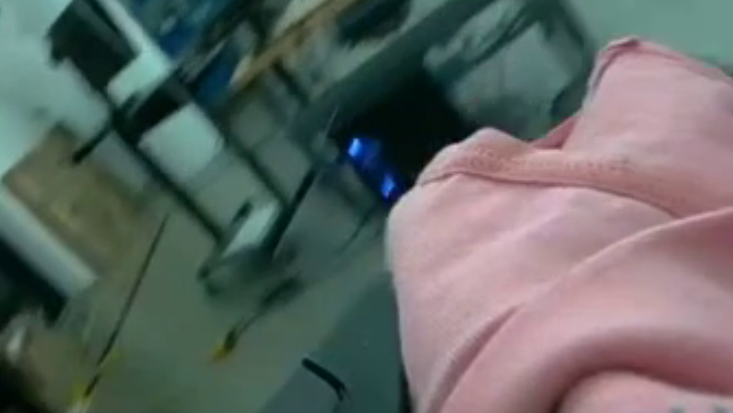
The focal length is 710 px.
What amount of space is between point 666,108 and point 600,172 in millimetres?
30

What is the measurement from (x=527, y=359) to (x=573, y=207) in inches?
1.39

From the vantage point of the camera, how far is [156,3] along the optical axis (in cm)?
377.6

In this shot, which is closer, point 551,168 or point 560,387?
point 560,387

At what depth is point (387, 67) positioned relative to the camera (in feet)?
8.56

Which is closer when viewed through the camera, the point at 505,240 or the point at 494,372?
the point at 494,372

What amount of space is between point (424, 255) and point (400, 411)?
0.04 meters

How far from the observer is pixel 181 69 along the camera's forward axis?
3.30 metres

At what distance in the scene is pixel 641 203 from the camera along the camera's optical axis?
0.09m

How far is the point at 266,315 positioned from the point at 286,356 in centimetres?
44.5

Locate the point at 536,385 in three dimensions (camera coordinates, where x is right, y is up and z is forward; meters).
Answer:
(0.015, -0.015, 0.061)

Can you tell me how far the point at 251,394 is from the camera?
2786mm

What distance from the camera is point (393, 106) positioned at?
2.63 m

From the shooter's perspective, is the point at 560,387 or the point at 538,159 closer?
the point at 560,387

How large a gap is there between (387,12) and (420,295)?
9.570ft

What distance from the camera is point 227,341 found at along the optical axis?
330.8 centimetres

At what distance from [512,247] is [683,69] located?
2.83 inches

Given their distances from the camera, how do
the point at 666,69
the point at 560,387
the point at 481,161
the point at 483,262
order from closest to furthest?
1. the point at 560,387
2. the point at 483,262
3. the point at 481,161
4. the point at 666,69

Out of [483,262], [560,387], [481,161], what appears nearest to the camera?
[560,387]

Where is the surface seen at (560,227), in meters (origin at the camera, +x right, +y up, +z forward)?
(0.024, -0.003, 0.090)

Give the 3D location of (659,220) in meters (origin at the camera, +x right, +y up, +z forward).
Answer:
(0.037, -0.002, 0.089)

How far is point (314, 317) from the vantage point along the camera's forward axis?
2.93m

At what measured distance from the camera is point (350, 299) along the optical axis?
2836 mm
